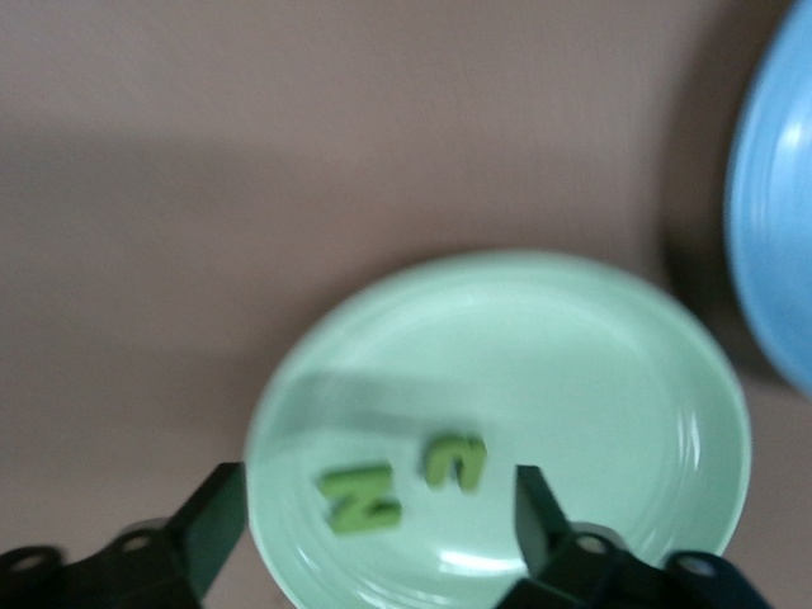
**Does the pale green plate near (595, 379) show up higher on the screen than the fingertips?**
Yes.

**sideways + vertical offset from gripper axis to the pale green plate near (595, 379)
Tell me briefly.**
8.5 centimeters to the right and 3.1 centimeters up, then it's aligned.

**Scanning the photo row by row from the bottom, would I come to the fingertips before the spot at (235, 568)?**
No.

